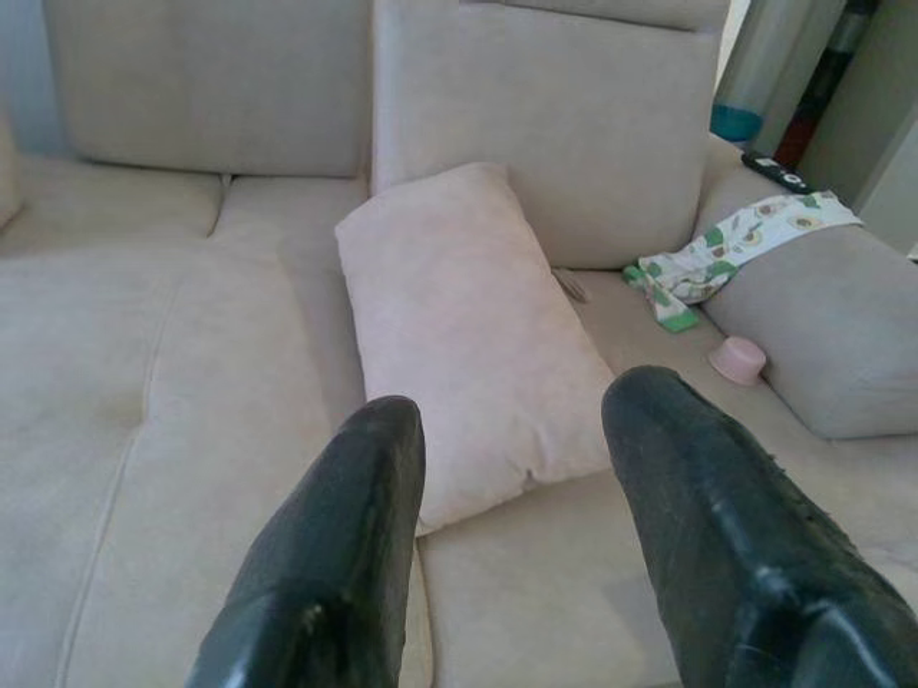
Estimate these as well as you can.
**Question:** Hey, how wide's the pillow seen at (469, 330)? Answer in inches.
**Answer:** 10.0

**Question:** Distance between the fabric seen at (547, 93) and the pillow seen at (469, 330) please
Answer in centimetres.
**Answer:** 49.5

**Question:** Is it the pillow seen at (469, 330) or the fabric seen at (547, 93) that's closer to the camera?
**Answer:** pillow

